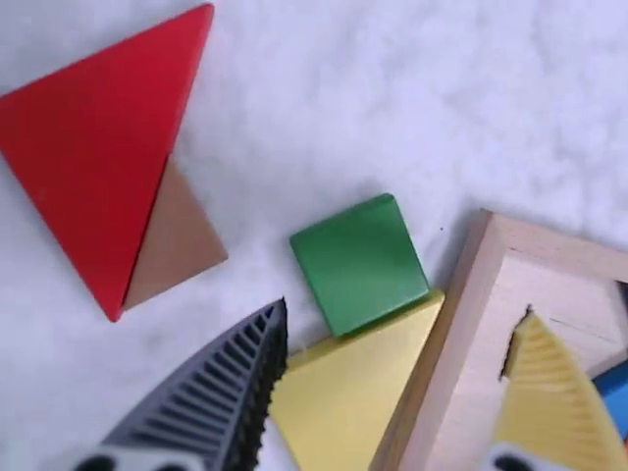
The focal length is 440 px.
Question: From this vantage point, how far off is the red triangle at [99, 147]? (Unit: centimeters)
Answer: 11.9 centimeters

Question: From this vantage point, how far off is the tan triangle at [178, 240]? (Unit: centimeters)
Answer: 12.8 centimeters

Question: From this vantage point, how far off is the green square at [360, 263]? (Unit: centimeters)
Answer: 13.7 centimeters

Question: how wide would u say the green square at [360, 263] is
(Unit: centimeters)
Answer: 3.4 centimeters

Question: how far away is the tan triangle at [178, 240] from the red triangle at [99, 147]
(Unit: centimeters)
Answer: 3.2 centimeters

